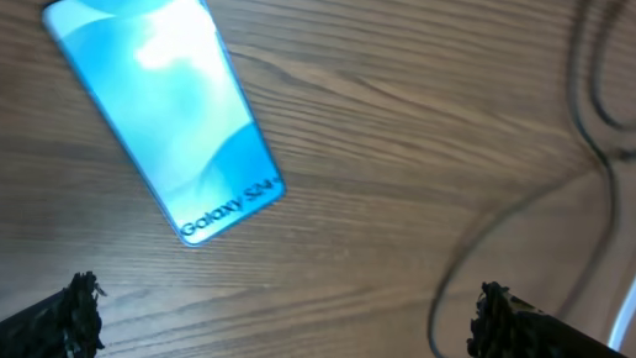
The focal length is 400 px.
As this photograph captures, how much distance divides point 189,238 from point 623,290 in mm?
570

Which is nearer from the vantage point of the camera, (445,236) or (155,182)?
(155,182)

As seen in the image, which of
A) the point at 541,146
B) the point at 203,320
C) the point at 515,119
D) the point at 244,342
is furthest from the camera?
the point at 541,146

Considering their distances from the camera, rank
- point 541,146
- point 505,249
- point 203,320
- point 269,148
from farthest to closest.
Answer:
point 505,249, point 541,146, point 203,320, point 269,148

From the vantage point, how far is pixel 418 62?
0.966 ft

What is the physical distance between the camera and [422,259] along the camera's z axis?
0.363 meters

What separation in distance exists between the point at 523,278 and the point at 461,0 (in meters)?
0.298

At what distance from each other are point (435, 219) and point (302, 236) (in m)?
0.126

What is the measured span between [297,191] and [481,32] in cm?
18.7

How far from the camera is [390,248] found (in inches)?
13.42

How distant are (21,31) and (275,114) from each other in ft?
0.470

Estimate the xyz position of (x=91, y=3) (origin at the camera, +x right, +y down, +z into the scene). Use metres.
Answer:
(-0.112, -0.087, 0.188)

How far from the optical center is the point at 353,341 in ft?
1.171

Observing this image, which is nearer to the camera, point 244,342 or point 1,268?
point 1,268

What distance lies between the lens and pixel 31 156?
20.5 centimetres

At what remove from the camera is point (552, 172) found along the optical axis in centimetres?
40.4

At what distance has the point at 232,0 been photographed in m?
0.225

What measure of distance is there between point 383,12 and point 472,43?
0.085 m

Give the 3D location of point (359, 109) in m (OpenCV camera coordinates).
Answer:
(0.029, -0.049, 0.285)

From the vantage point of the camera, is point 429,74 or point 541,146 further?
point 541,146

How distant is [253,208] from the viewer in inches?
10.34

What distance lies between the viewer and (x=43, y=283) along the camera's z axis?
228 mm

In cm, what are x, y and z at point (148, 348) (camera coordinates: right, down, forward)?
(-11.7, 11.7, 27.2)
